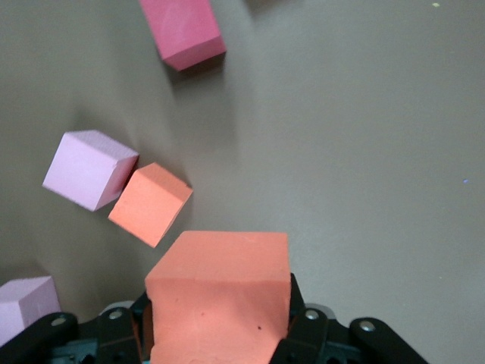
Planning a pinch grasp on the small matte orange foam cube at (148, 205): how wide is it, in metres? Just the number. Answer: 0.060
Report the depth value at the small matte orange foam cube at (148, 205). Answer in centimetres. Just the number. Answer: 30.7
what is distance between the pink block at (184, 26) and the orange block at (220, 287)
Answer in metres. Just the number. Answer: 0.245
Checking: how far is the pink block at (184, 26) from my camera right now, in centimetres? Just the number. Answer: 26.9
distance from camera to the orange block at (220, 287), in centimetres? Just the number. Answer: 11.8
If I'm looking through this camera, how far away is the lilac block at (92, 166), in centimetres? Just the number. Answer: 30.0
